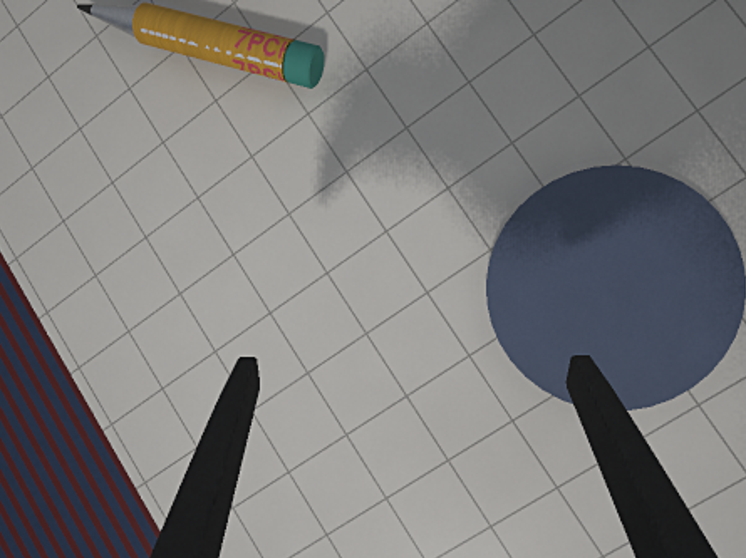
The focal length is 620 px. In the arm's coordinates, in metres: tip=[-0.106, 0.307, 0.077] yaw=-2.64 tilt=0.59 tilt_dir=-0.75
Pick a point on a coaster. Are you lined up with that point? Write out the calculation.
Coaster: pixel (617, 284)
Where the gripper would land: (439, 352)
Error right in the image ≈ 0.063 m
Error up in the image ≈ 0.025 m
Image right, in the arm's axes = (cos(yaw), sin(yaw)) = (cos(-2.64), sin(-2.64)) = (-0.877, -0.481)
Image up, in the arm's axes = (-sin(yaw), cos(yaw)) = (0.481, -0.877)
Move = error right × image right + error up × image up = 0.063 × (-0.877, -0.481) + 0.025 × (0.481, -0.877) = (-0.043, -0.052) m
New position = tip + move = (-0.106, 0.307) + (-0.043, -0.052) = (-0.149, 0.255) m
Distance to move = √((-0.043)² + (-0.052)²) = 0.067 m
Lined up (within 0.02 m)? 0.067 ≥ 0.02, so no
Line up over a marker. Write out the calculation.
Marker: pixel (217, 42)
Where the gripper would land: (439, 352)
Error right in the image ≈ -0.083 m
Error up in the image ≈ 0.119 m
Image right, in the arm's axes = (cos(yaw), sin(yaw)) = (cos(-2.64), sin(-2.64)) = (-0.877, -0.481)
Image up, in the arm's axes = (-sin(yaw), cos(yaw)) = (0.481, -0.877)
Move = error right × image right + error up × image up = -0.083 × (-0.877, -0.481) + 0.119 × (0.481, -0.877) = (0.130, -0.064) m
New position = tip + move = (-0.106, 0.307) + (0.130, -0.064) = (0.024, 0.243) m
Distance to move = √(0.130² + (-0.064)²) = 0.145 m
Lined up before moving (within 0.02 m)? 0.145 ≥ 0.02, so no
